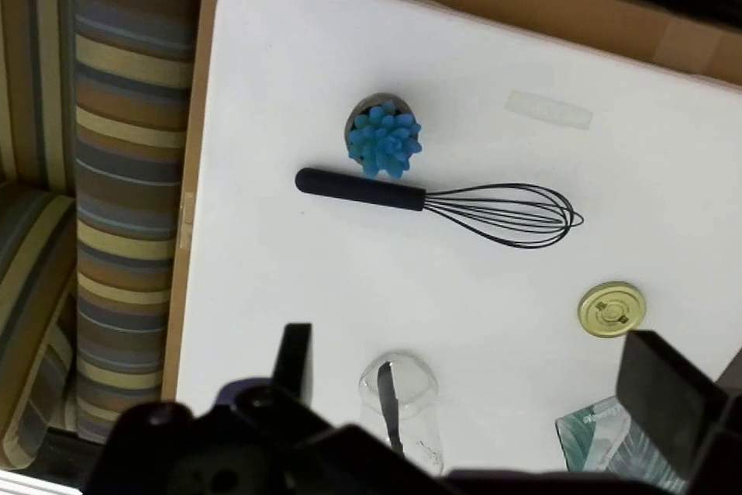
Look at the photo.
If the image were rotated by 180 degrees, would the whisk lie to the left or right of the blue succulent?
left

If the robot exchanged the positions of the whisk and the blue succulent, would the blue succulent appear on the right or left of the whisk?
right

